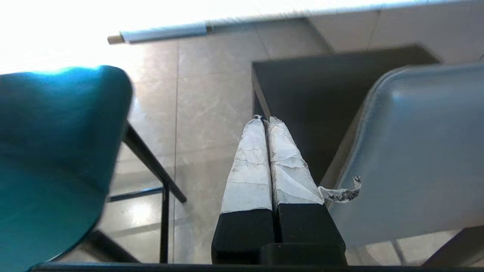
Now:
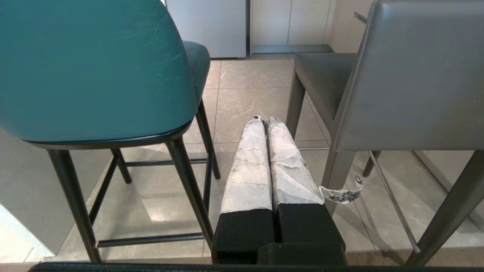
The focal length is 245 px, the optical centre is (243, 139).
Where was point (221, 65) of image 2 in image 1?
[178, 46]
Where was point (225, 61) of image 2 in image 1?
[184, 39]
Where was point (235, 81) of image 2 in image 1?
[196, 66]
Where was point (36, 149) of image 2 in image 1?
out of view
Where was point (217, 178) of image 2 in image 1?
[183, 201]
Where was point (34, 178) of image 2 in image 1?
out of view
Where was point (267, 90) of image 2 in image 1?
[233, 75]
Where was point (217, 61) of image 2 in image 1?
[174, 41]
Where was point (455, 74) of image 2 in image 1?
out of view
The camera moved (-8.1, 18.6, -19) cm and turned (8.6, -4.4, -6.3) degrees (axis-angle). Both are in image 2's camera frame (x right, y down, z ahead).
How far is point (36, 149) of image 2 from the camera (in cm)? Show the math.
Same point in image 1: out of view, so can't triangulate
Depth by eye ≈ 78.2 cm
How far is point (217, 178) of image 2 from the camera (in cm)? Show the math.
Same point in image 1: (183, 201)
Lens distortion: small
Corrected for the turn = (183, 201) rotated by (-8.6, 4.4, 6.3) degrees = (192, 234)
Disparity in y = 234 - 178 = 56 px
Pixels from centre = 234 - 139 = 95 px
Depth = (focal length × move down - pixels from centre × move ahead) / disparity = (245 × 18.6 - 95 × (-19)) / 56 = (4557 - (-1805)) / 56 = 6362 / 56 = 113.6 cm
